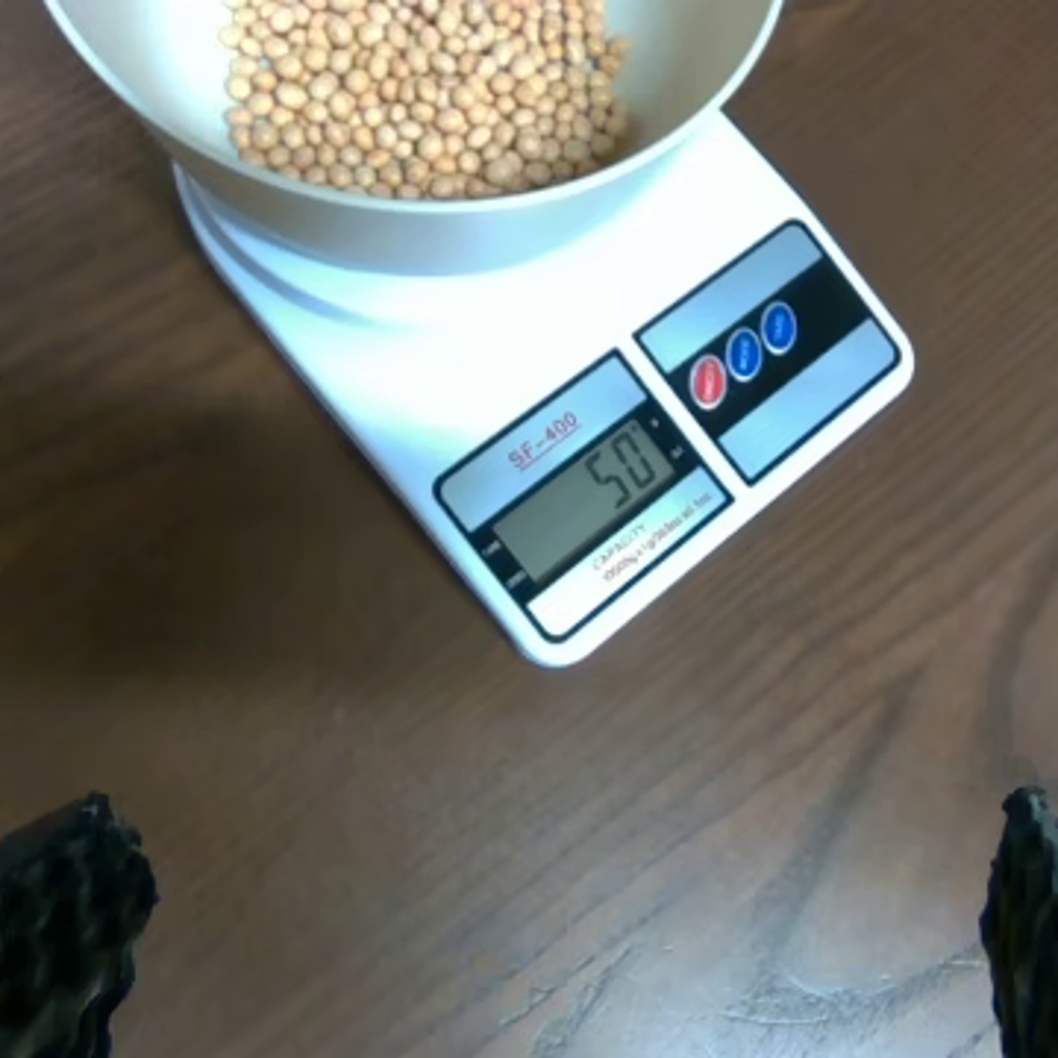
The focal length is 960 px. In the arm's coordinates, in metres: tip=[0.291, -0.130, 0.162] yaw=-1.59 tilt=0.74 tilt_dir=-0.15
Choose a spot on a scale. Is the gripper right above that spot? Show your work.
Scale: at (589, 398)
Spot straight below the gripper: (492, 825)
Gap right in the picture ≈ 0.022 m
Gap up in the picture ≈ 0.115 m
Picture right, in the arm's axes = (cos(yaw), sin(yaw)) = (cos(-1.59), sin(-1.59)) = (-0.019, -1.000)
Picture up, in the arm's axes = (-sin(yaw), cos(yaw)) = (1.000, -0.019)
Move = gap right · picture right + gap up · picture up = 0.022 · (-0.019, -1.000) + 0.115 · (1.000, -0.019) = (0.115, -0.024) m
Goal = tip + move = (0.291, -0.130) + (0.115, -0.024) = (0.406, -0.154) m
Distance to move = √(0.115² + (-0.024)²) = 0.117 m
Lined up (within 0.02 m)? 0.117 ≥ 0.02, so no
